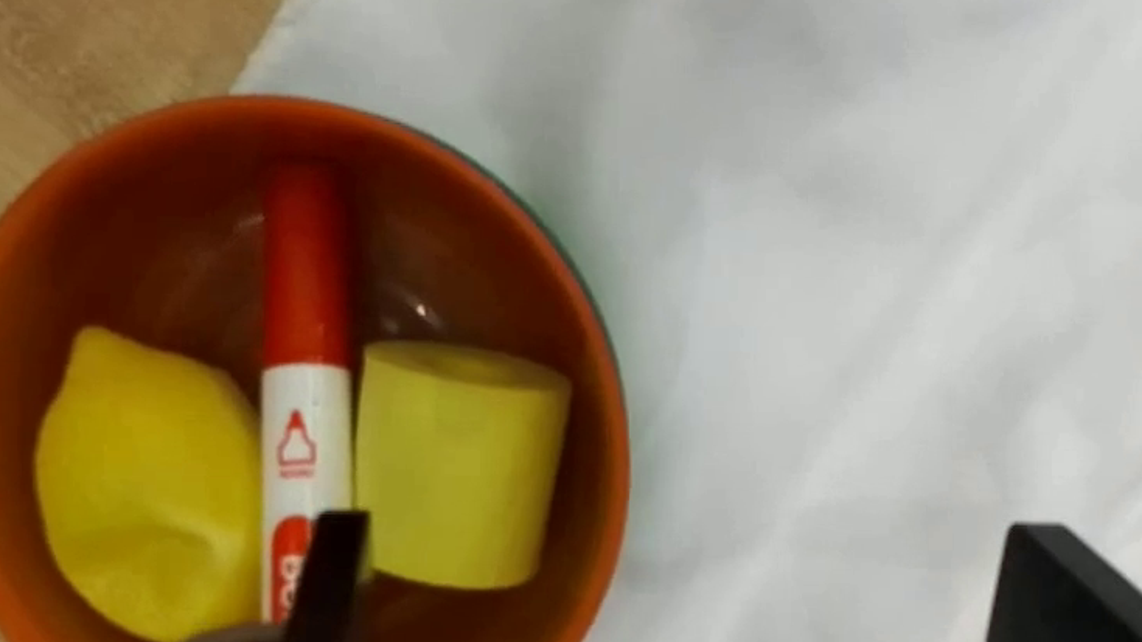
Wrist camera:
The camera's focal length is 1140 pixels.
The bowl at (x=139, y=190) lies at a distance from the yellow cylinder at (x=463, y=460) of about 76 millimetres.
The real width of the yellow cylinder is roughly 35 millimetres.
The lemon at (x=148, y=487) lies at a distance from the white cloth at (x=886, y=268) of about 154 millimetres.
The nearer to the camera, of the bowl and the white cloth, is the bowl.
In camera coordinates, the lemon has a depth of 199 millimetres.
